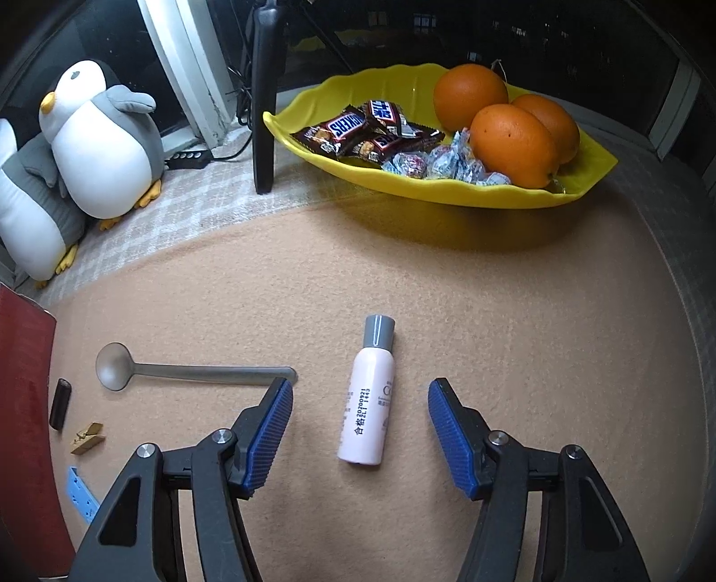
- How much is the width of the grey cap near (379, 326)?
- 1.4 cm
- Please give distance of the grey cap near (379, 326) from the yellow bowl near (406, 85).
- 25.6 cm
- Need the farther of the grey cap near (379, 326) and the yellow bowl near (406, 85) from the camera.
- the yellow bowl
